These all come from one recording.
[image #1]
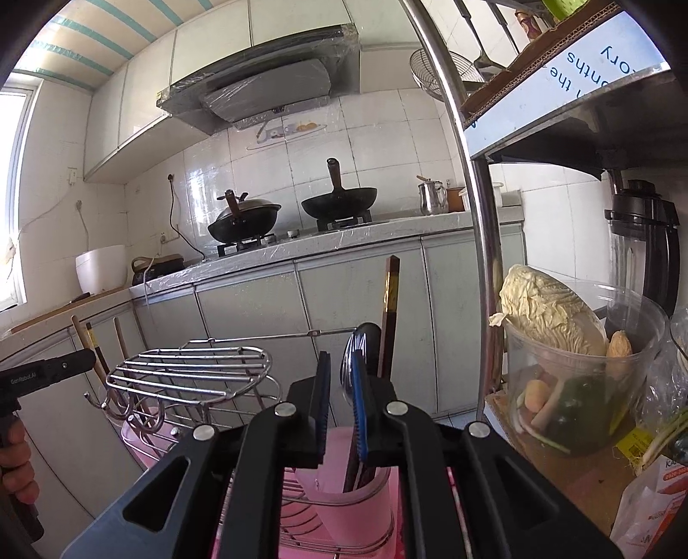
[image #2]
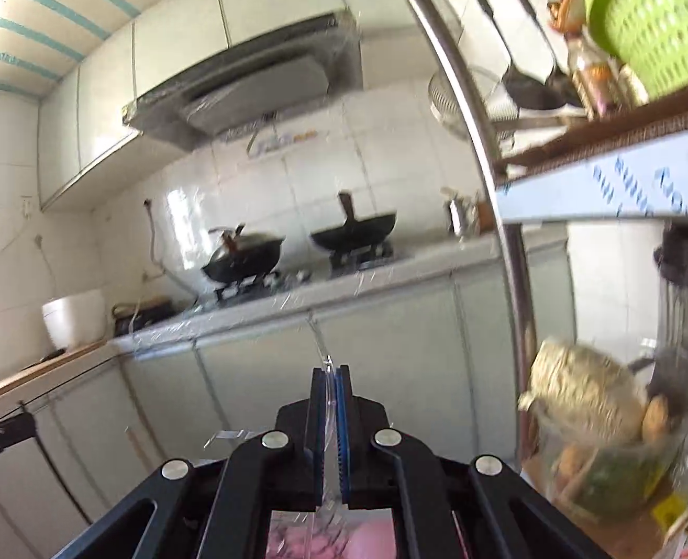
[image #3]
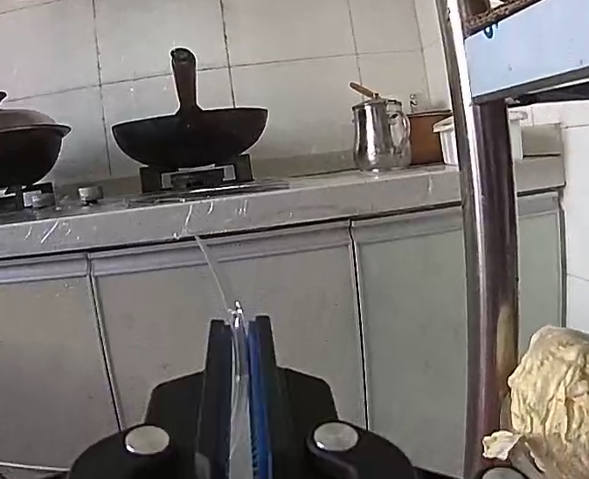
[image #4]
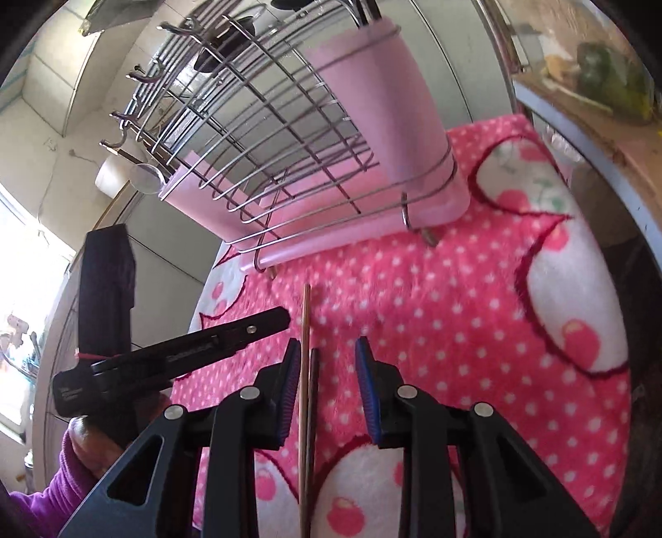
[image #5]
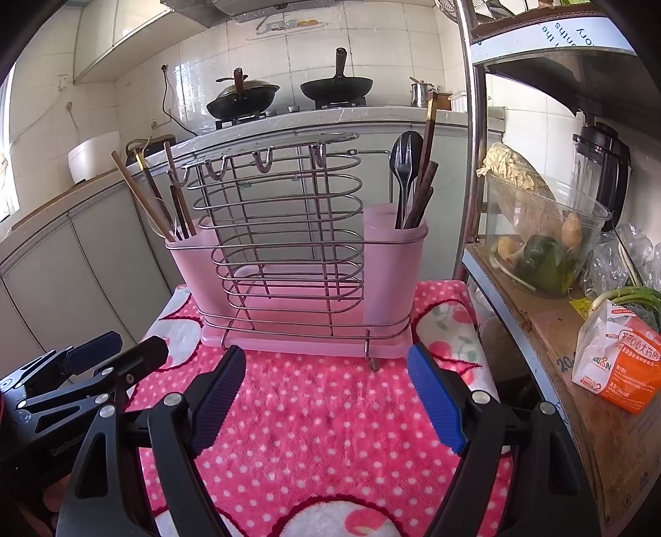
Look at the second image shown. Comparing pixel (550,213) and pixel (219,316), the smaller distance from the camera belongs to pixel (550,213).
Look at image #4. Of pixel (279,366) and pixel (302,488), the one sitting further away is pixel (302,488).
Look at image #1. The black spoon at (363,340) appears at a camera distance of 16.3 cm.
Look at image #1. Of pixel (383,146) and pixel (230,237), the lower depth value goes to pixel (230,237).
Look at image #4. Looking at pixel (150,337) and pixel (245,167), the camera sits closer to pixel (150,337).
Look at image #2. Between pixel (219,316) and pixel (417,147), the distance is 105.5 cm.
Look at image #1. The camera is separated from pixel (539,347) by 21.4 cm.
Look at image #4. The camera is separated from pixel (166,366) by 10.3 cm.
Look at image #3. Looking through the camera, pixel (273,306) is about 79.2 cm away.
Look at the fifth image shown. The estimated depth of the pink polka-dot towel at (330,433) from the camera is 21.9 cm.
